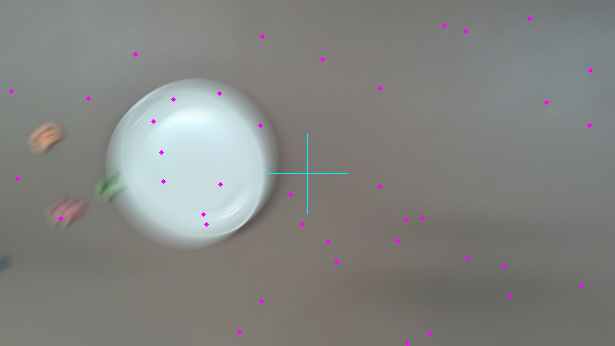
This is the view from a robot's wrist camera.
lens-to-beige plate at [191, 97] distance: 536 mm.
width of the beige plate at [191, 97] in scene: 199 mm.
